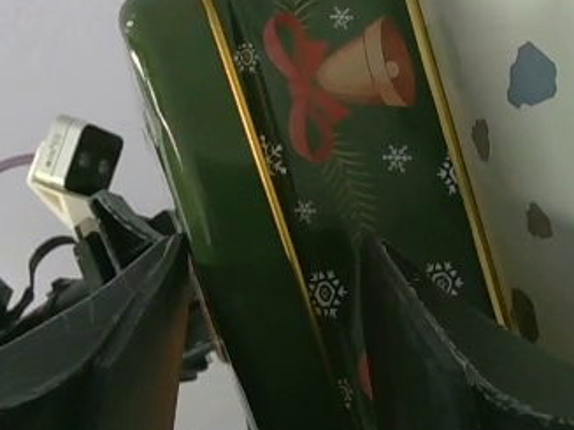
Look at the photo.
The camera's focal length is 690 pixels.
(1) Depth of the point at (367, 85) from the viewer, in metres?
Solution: 0.151 m.
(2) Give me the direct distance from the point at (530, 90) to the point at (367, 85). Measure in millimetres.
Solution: 38 mm.
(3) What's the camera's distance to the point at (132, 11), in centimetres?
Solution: 14.0 cm.
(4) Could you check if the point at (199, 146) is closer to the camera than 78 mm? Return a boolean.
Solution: False
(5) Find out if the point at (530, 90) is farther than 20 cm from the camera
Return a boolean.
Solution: False
